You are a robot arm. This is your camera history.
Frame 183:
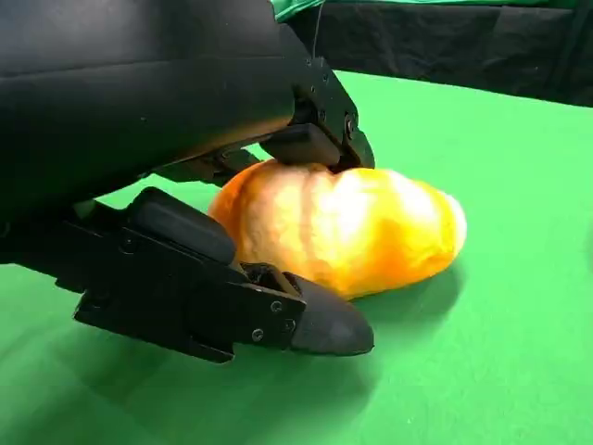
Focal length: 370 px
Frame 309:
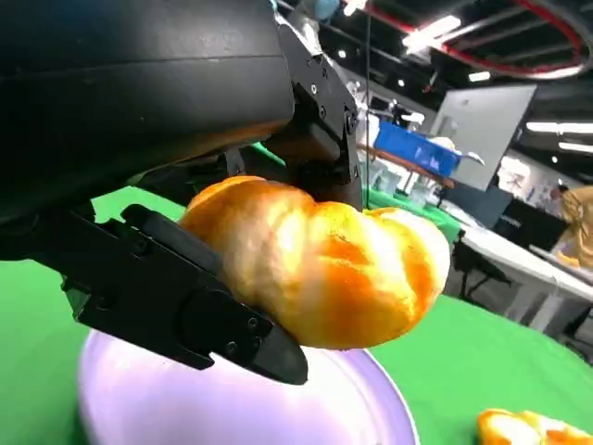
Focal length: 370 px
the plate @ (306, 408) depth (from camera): 23.3 cm.
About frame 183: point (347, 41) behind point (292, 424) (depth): 83.7 cm.
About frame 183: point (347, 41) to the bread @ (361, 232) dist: 95.6 cm.
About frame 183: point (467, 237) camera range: 19.2 cm.
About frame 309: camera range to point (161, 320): 8.6 cm.
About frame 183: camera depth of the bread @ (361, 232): 12.5 cm.
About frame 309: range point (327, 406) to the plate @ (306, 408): 1.7 cm.
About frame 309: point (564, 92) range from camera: 467.1 cm.
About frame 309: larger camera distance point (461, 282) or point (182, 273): Point (461, 282).
